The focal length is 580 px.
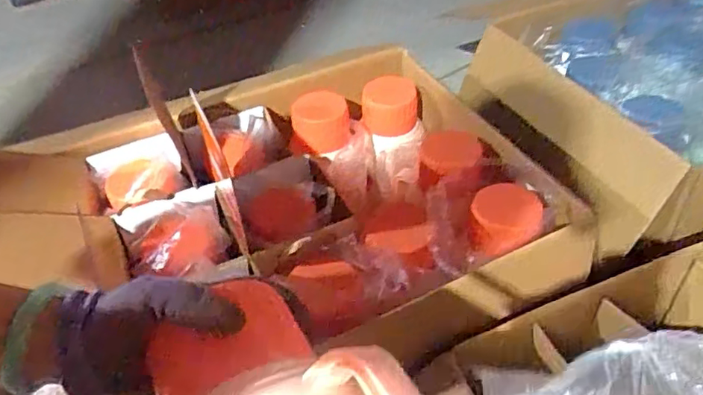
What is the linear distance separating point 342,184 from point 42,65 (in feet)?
4.067

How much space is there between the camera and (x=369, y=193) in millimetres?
948

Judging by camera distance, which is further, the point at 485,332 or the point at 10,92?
the point at 10,92

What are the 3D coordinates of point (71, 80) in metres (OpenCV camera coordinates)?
(-0.810, -0.338, 1.672)

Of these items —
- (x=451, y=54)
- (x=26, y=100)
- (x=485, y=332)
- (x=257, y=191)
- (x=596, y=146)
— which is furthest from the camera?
(x=26, y=100)

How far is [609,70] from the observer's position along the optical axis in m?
0.951

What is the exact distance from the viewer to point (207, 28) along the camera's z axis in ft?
4.175

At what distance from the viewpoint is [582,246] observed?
70.9cm

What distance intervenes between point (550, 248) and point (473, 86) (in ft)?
1.619

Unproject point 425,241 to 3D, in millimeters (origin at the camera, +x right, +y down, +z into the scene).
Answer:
(88, 53, 690)

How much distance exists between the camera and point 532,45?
107.0 centimetres

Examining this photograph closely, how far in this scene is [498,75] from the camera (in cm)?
105.3

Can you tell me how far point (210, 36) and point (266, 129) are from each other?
1.665 feet

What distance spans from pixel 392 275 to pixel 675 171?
41.4 centimetres

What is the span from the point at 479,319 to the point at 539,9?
0.662 metres

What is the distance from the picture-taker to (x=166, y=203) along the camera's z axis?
79.3 centimetres

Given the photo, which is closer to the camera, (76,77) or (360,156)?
(360,156)

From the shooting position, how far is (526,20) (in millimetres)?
1072

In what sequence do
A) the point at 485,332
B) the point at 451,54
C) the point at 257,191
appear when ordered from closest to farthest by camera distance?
the point at 485,332 → the point at 257,191 → the point at 451,54

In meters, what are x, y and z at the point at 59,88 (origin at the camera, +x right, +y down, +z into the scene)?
(-0.854, -0.320, 1.691)

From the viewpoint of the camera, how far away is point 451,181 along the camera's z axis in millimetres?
794

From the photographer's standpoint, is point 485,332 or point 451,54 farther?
point 451,54

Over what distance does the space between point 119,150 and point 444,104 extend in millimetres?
526
